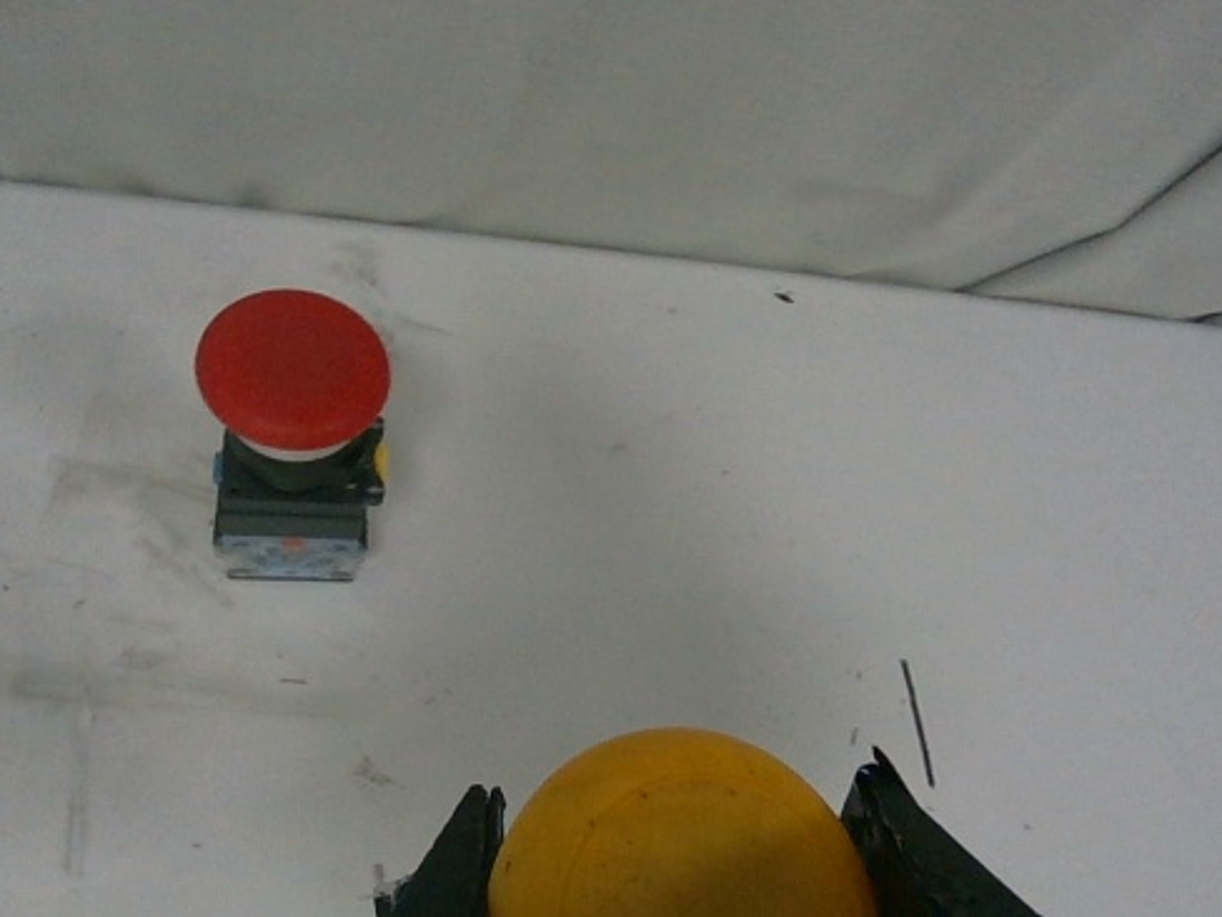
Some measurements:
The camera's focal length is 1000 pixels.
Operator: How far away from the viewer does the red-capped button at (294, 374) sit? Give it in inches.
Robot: 7.8
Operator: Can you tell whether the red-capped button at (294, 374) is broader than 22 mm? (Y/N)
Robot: Y
